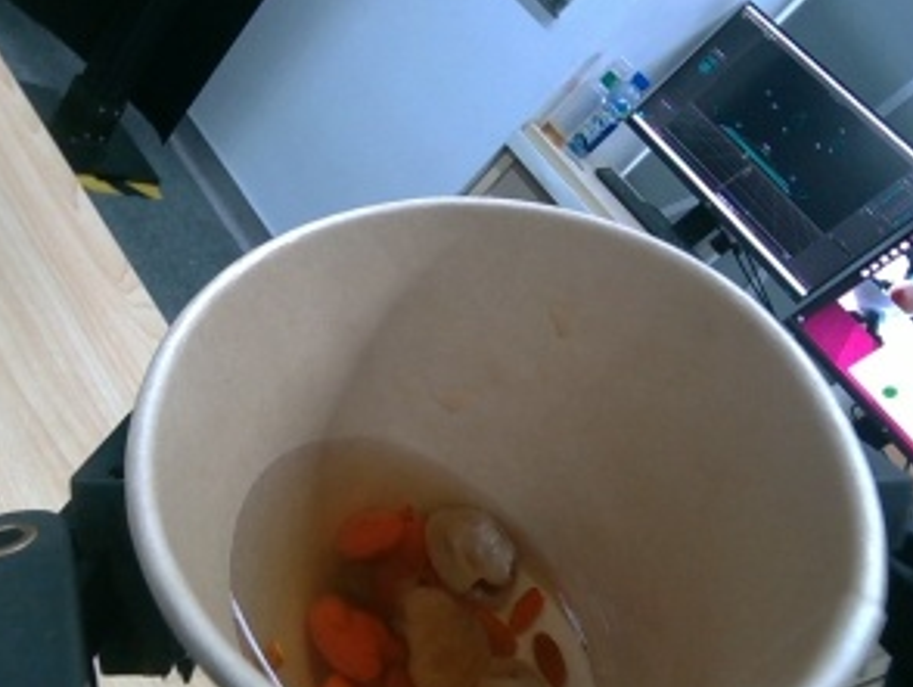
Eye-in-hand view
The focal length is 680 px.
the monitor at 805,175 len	23.1 inches
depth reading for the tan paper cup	4.2 inches
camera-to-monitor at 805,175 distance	58.1 inches
